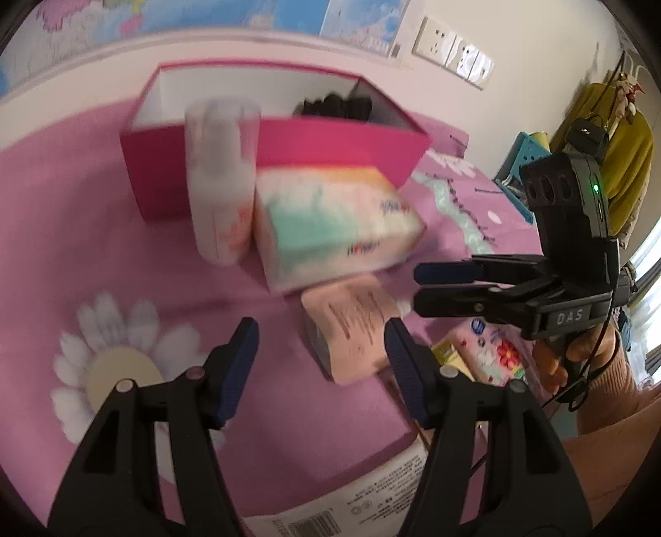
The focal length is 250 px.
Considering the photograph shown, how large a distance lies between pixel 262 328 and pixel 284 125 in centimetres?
14.5

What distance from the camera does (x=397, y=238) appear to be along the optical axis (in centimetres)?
18.7

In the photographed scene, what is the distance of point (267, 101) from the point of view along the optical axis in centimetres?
29.8

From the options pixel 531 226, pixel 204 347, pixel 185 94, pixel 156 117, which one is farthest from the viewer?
pixel 531 226

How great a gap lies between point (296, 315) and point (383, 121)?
267mm

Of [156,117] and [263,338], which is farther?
[156,117]

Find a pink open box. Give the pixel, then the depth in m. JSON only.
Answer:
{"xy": [330, 136], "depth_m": 0.190}

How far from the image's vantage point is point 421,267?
197 millimetres

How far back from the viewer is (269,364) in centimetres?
15.1

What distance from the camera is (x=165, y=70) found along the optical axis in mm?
196

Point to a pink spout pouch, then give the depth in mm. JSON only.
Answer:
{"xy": [351, 326], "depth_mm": 163}

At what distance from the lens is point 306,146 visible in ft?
0.624

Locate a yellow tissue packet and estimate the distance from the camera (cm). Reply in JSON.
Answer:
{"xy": [446, 351], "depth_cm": 15.9}

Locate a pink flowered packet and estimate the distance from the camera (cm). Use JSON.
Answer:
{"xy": [491, 351], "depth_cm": 15.8}

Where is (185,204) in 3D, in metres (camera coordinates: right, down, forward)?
(-0.115, -0.047, 0.192)

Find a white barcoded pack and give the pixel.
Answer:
[330,512]

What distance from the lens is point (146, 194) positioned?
16.6 centimetres

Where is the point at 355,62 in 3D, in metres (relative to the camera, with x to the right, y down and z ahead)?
(0.058, -0.326, 0.324)

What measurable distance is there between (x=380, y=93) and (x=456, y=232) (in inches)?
8.22

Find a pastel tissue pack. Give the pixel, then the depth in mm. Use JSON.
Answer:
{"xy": [330, 219], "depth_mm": 162}

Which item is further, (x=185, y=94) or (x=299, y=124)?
(x=185, y=94)

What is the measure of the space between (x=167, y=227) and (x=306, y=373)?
16.4 cm

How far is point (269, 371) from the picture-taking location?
0.484 feet
